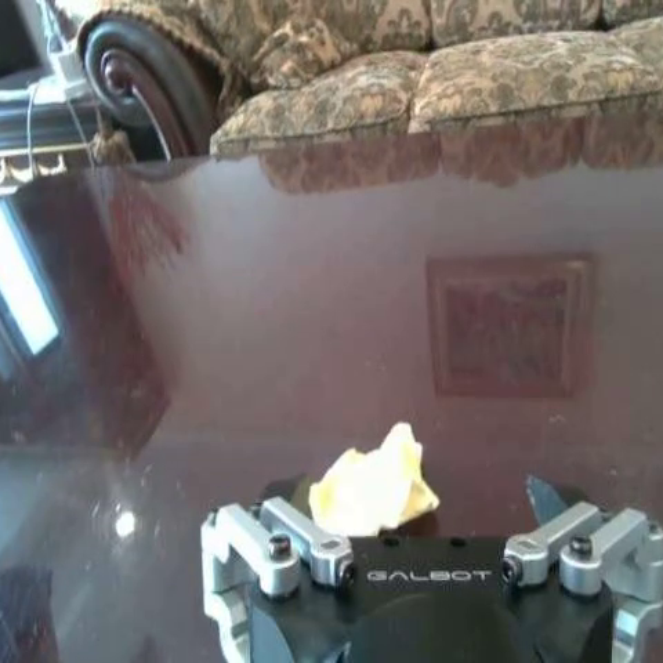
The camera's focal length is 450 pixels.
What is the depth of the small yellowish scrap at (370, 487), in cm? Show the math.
Physical size ≈ 4.3 cm
Edge pixels: (351, 449), (390, 528)
Size in pixels = √((390 − 351)² + (528 − 449)²) = 88 px
Distance from the camera = focal length × physical size / size in pixels = 450 × 4.3 / 88 = 22.0 cm
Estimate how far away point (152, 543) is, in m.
0.250
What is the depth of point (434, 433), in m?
0.279
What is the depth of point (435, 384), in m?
0.309
